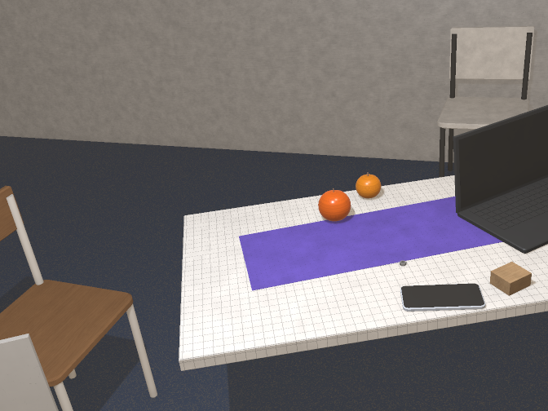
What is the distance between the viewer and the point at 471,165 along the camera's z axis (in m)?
1.444

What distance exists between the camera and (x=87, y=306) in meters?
2.083

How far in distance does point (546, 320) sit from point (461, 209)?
4.095ft

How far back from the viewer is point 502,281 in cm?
120.0

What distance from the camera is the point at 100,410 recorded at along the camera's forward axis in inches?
89.79

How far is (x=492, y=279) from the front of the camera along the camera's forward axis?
4.016ft

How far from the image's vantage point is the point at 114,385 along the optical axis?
2.390 metres

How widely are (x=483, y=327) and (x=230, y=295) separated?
59.50 inches

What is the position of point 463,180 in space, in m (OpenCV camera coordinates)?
(0.450, -0.059, 1.447)

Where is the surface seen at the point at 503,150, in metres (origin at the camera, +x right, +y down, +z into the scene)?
(0.556, -0.133, 1.476)

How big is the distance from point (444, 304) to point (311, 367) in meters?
1.265

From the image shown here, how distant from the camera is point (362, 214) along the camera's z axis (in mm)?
1539

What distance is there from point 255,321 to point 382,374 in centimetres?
122.5

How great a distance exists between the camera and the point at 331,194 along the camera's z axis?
149.1cm
